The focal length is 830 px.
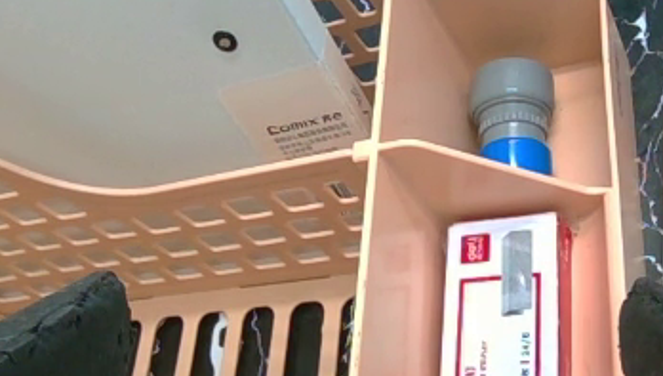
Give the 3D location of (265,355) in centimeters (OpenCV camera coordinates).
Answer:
(-2.6, 6.8, 33.8)

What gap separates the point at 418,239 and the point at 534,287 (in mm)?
39

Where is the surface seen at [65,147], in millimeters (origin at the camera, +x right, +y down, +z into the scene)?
(-97, -15, 310)

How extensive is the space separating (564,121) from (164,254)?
0.540 ft

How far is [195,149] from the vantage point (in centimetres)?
29.8

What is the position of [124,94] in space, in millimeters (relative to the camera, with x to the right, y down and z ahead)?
(-69, -31, 283)

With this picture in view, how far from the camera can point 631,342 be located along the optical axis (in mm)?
142

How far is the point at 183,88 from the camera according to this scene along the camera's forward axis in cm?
27.6

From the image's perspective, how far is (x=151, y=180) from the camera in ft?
1.03

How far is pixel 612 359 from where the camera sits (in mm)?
237

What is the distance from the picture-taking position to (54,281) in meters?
0.37

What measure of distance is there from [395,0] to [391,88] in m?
0.03

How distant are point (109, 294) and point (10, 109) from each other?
18.3cm

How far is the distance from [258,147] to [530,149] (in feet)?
0.32

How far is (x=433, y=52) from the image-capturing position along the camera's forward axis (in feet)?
0.97

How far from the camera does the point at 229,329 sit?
0.35 m

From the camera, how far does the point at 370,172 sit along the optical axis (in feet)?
0.79

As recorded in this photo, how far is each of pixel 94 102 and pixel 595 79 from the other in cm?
18.5
